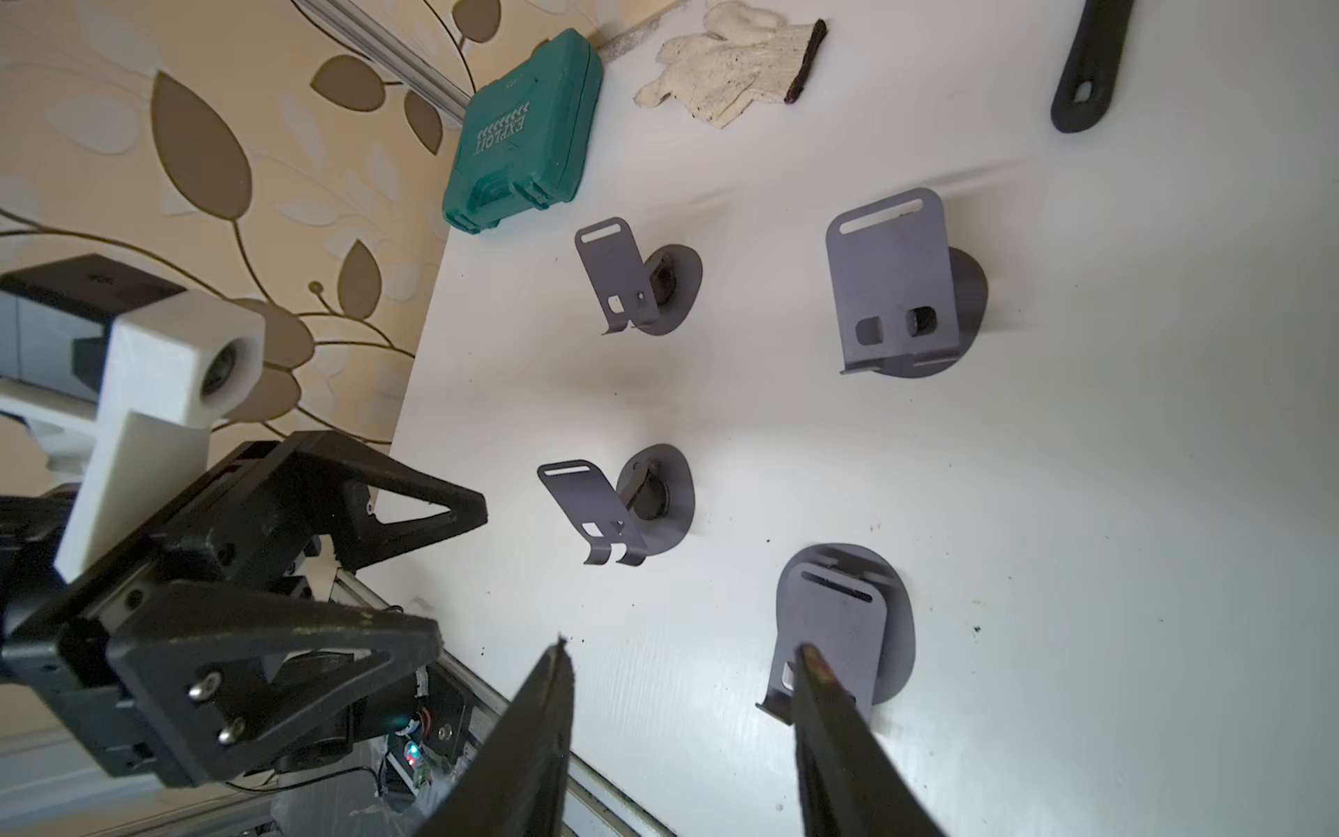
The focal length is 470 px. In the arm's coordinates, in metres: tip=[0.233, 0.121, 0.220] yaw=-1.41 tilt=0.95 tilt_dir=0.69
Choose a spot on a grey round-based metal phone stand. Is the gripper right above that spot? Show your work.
Grey round-based metal phone stand: pixel (844, 602)
Going straight down, the gripper lands at: (908, 612)
Gap right in the image ≈ -0.030 m
Gap up in the image ≈ 0.004 m
Image right, in the arm's axes = (cos(yaw), sin(yaw)) = (cos(-1.41), sin(-1.41)) = (0.160, -0.987)
Image up, in the arm's axes = (-sin(yaw), cos(yaw)) = (0.987, 0.160)
Move = gap right × image right + gap up × image up = -0.030 × (0.160, -0.987) + 0.004 × (0.987, 0.160) = (-0.001, 0.030) m
Target = tip + move = (0.233, 0.121) + (-0.001, 0.030) = (0.232, 0.151) m
Length of the move = √((-0.001)² + 0.030²) = 0.030 m
Lined up (within 0.02 m)? 0.030 ≥ 0.02, so no
